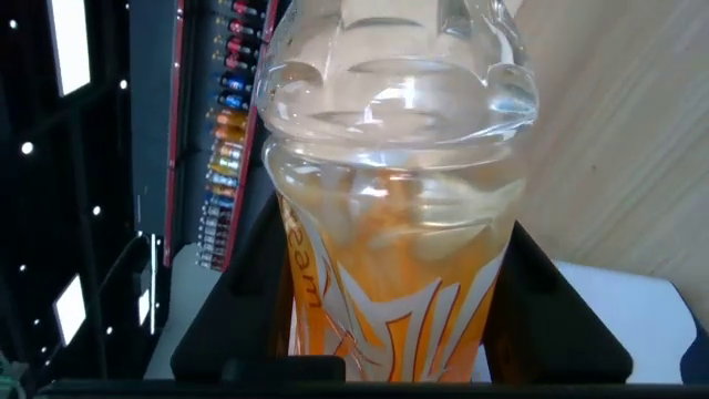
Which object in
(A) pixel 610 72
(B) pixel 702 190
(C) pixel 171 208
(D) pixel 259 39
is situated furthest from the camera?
(C) pixel 171 208

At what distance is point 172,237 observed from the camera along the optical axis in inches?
87.24

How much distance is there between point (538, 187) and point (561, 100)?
6.9 cm

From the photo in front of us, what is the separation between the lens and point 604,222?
0.22 meters

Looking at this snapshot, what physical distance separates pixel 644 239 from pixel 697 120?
0.07 meters

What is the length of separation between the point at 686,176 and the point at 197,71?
190.8cm

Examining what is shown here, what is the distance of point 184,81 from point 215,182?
566 millimetres

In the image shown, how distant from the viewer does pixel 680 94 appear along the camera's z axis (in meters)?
0.19

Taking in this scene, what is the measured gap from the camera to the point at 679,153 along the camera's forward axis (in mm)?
184

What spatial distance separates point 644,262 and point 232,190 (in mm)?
2055

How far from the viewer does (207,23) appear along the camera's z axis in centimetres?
161.8

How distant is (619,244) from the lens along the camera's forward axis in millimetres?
205

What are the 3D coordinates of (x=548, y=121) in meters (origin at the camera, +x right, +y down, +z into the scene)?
(0.155, -0.062, 0.283)

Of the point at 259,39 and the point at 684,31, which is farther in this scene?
the point at 259,39

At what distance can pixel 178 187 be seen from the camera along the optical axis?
6.739 ft

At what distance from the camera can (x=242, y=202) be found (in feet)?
6.87

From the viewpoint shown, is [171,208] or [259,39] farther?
[171,208]

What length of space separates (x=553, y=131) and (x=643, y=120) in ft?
0.23

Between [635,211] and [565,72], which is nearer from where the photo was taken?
[635,211]

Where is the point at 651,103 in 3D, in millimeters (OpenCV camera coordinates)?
(172, -55, 205)

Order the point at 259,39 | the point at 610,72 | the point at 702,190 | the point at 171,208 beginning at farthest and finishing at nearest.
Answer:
the point at 171,208 > the point at 259,39 > the point at 610,72 > the point at 702,190

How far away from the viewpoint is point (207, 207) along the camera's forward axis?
7.047ft

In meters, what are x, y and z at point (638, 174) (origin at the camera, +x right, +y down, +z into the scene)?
(0.162, -0.014, 0.203)
